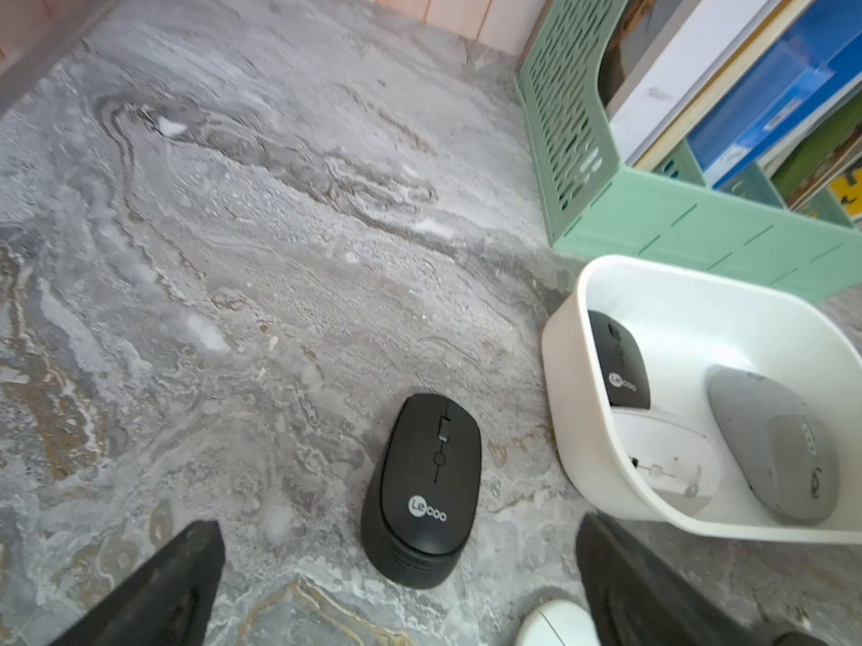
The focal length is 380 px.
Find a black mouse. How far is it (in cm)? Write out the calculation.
Pixel: (418, 513)
Edges: (373, 473), (475, 508)
Apparent size = sqrt((475 - 373)**2 + (508 - 473)**2) = 108 px
Real size ~ 5.6 cm
Distance from the camera = focal length * real size / apparent size = 380 * 5.6 / 108 = 19.7 cm
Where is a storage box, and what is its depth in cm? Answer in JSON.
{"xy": [700, 320], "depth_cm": 31.4}
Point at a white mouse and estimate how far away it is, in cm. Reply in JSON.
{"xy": [561, 623], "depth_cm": 19.6}
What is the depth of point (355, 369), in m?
0.246
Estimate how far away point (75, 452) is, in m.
0.191
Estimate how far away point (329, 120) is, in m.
0.351
